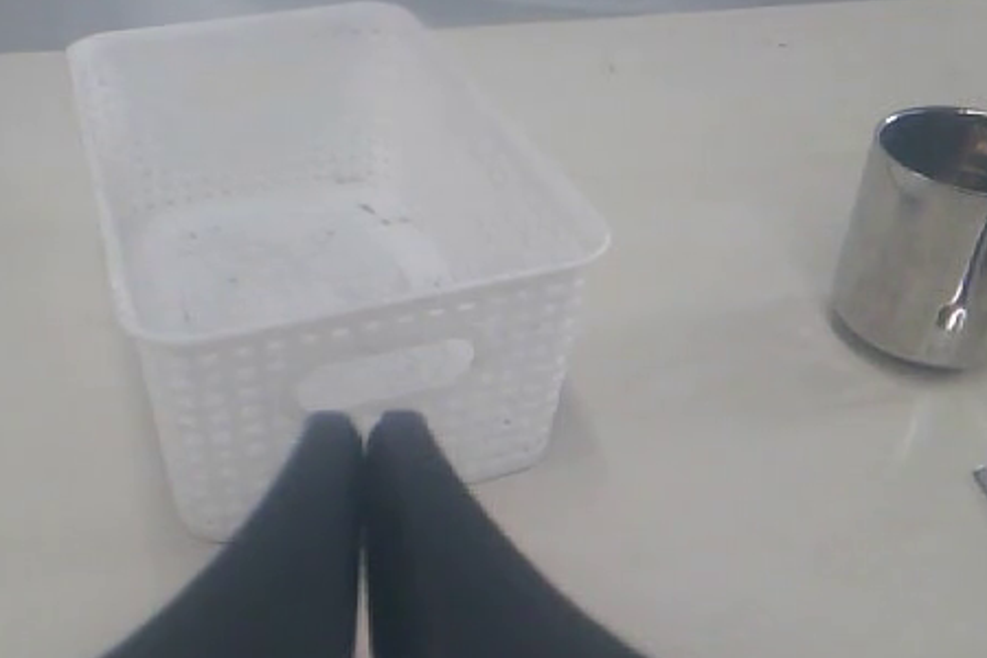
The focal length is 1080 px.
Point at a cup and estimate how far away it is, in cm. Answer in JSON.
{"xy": [950, 240], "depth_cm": 37.1}
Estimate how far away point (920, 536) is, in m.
0.344
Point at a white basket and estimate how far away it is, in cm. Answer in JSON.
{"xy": [334, 231], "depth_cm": 48.8}
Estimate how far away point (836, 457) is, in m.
0.373
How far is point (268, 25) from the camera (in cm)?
46.9
